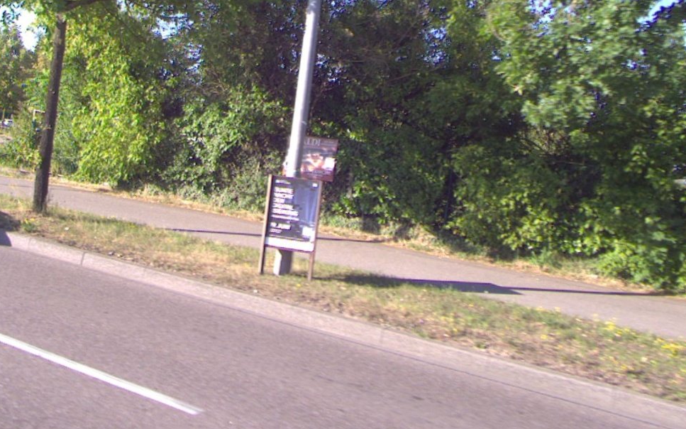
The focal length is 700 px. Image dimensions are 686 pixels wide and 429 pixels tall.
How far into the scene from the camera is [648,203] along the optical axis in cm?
1167

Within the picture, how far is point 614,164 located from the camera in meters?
12.4

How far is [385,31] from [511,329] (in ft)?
31.9

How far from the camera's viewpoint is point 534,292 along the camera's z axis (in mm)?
10517

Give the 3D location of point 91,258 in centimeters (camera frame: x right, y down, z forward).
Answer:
(-316, 55, 850)

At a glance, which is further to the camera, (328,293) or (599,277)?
(599,277)

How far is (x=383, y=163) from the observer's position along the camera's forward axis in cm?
1398

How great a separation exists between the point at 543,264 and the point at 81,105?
1313 cm

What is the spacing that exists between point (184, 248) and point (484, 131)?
612 cm

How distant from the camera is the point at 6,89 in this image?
51.6 meters

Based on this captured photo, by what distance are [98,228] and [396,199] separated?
5.76m

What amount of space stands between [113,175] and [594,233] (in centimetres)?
1052

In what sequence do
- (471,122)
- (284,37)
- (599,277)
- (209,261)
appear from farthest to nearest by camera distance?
(284,37) > (471,122) > (599,277) > (209,261)

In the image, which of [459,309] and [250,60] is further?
[250,60]

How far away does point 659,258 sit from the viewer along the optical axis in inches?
447

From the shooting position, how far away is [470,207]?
12.5 metres

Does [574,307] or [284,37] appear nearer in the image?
[574,307]

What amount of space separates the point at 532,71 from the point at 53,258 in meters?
6.63

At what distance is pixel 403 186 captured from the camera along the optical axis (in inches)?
534

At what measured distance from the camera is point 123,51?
1585 cm

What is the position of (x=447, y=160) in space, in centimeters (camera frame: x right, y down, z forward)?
(196, -101, 1374)

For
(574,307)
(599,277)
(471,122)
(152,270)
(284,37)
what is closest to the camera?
(152,270)

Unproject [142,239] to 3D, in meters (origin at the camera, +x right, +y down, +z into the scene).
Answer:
(-2.98, 0.36, 10.16)
